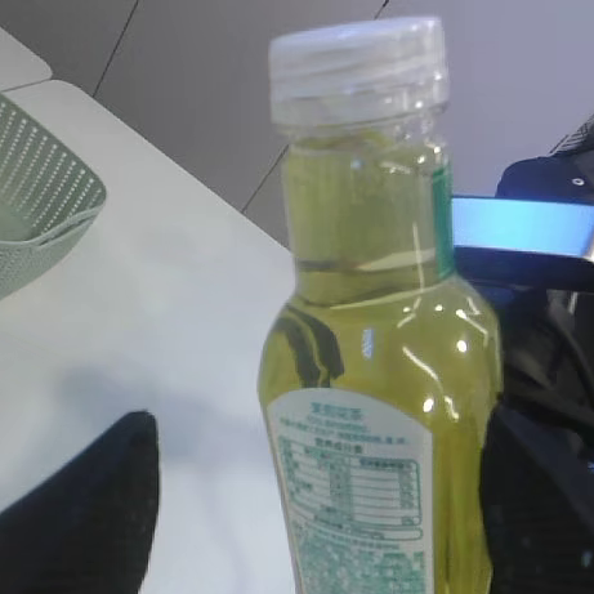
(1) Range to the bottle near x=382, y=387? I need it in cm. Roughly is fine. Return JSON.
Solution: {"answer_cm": 12}
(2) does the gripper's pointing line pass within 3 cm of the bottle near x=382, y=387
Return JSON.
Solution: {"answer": true}
